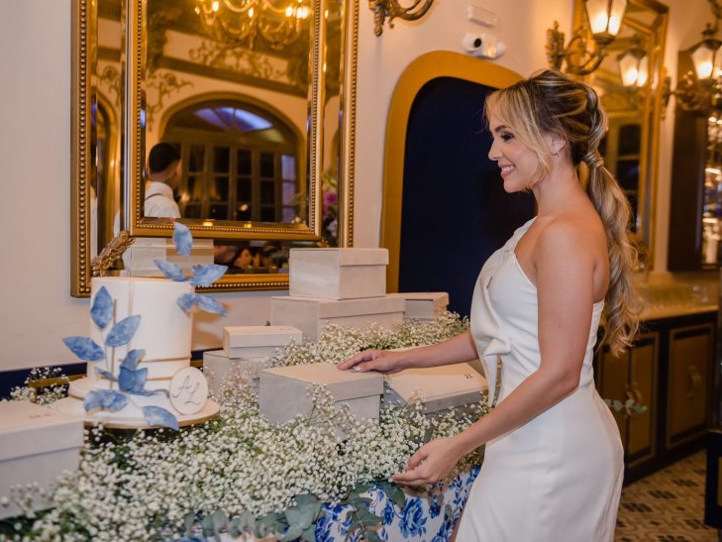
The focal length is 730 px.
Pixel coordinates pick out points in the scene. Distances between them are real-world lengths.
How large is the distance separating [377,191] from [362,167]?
144mm

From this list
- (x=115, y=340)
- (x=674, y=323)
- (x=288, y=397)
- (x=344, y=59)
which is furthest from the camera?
(x=674, y=323)

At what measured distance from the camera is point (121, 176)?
7.59ft

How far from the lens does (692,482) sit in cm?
493

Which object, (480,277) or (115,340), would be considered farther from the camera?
(480,277)

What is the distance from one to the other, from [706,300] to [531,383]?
5.34 meters

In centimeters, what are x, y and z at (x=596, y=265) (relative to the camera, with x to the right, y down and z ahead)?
(55, -1, 172)

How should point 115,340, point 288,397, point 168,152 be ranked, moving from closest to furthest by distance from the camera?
point 115,340 < point 288,397 < point 168,152

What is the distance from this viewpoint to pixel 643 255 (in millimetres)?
4948

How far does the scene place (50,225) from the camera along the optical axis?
2194mm

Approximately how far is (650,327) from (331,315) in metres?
3.15

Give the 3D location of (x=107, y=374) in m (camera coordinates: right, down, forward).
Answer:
(-0.51, 0.21, 1.46)

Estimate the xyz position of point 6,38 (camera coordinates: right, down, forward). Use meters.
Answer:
(-1.01, -0.67, 2.08)

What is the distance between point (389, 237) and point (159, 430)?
1.88 m

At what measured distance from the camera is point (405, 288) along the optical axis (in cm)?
356

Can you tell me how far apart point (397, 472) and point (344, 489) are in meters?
0.17

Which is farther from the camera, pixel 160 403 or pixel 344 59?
pixel 344 59

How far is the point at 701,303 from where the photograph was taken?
6123 mm

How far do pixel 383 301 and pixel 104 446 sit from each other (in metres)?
1.16

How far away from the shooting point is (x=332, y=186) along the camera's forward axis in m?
3.05

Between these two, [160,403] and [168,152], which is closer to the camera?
[160,403]

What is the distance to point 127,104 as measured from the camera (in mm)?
2315

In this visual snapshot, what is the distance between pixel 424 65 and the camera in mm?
3454
